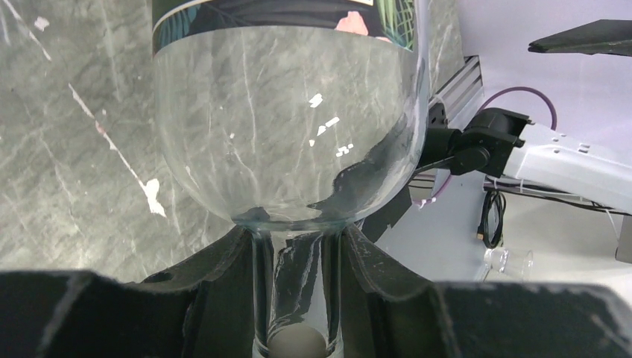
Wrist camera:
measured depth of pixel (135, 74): 9.4in
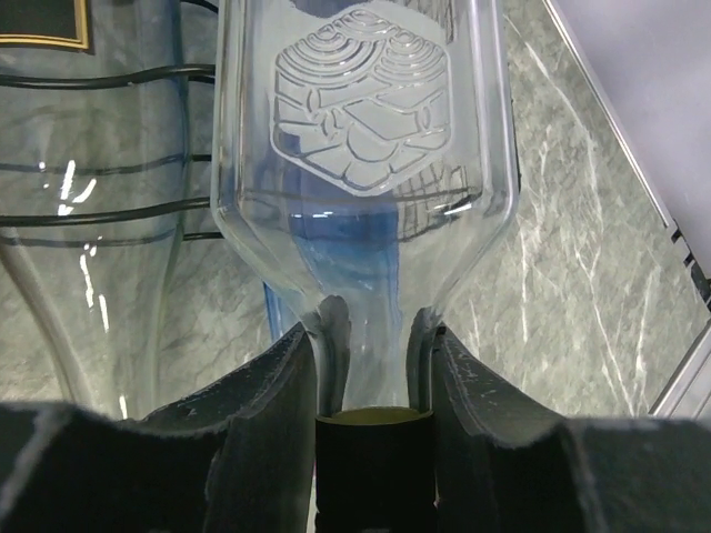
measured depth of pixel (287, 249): 5.0in
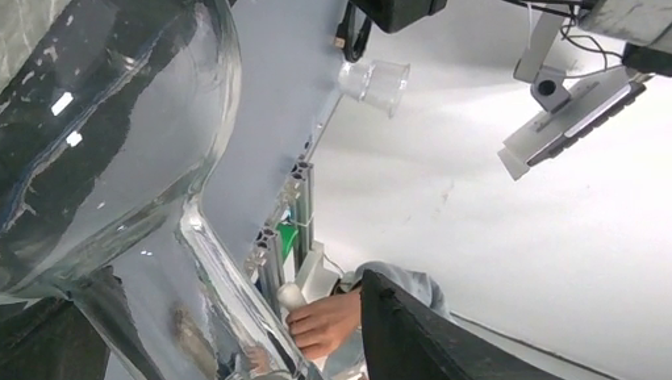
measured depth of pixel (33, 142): 3.5in
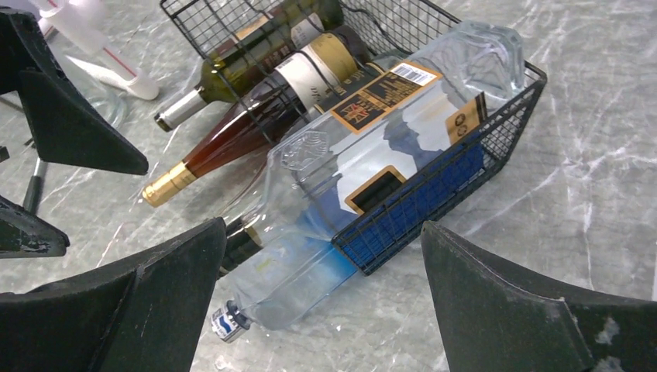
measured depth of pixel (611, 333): 1.9in
